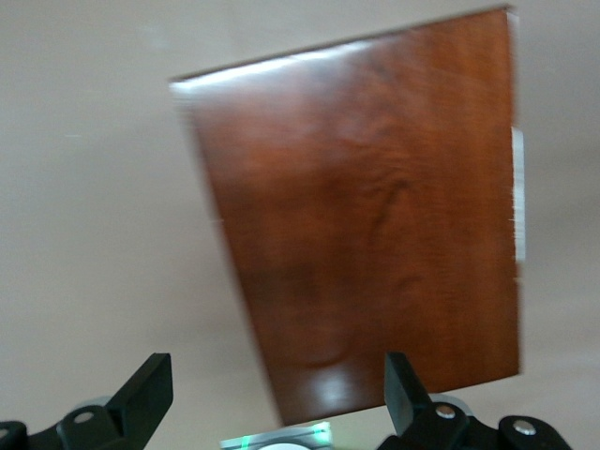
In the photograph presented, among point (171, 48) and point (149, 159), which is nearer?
point (171, 48)

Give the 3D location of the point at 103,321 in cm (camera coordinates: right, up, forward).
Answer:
(-30.7, -14.2, 55.5)

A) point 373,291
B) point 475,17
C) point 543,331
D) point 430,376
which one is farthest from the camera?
point 543,331

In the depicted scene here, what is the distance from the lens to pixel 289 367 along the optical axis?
13.75 inches

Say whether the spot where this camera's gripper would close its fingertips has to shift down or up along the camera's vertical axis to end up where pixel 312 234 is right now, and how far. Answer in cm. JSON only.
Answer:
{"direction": "up", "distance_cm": 5.7}

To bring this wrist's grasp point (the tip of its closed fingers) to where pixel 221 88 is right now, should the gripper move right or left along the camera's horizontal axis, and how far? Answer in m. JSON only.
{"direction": "left", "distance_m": 0.050}

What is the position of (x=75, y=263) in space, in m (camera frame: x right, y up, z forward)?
(-0.331, -0.051, 0.525)

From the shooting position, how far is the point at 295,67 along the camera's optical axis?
270 mm

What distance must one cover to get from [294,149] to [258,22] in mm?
252

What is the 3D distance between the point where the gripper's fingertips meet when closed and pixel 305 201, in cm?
16.2

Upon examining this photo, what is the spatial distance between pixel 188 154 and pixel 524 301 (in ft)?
1.85

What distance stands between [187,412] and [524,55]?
74.3 cm

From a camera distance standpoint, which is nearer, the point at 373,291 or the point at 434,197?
the point at 434,197

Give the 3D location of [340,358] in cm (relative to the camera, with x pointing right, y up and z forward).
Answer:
(3.7, -12.5, 35.0)

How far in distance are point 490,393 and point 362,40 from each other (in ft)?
2.09

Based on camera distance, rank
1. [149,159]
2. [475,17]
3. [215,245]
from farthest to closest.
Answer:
[215,245] → [149,159] → [475,17]

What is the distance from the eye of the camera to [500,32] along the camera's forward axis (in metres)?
0.27

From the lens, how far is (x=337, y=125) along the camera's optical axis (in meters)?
0.28

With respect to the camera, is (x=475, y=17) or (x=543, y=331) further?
(x=543, y=331)

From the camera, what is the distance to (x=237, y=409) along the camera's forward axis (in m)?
0.62

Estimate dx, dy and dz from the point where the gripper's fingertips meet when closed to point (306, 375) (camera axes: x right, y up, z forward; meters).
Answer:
(0.013, -0.081, 0.189)

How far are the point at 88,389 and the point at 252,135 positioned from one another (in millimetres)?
553

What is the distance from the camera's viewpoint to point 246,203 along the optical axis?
29.9 cm

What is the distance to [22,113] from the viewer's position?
460 millimetres

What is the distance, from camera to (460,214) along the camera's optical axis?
312mm

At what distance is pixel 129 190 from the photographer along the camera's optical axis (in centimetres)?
49.7

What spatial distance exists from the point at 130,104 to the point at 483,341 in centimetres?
49.4
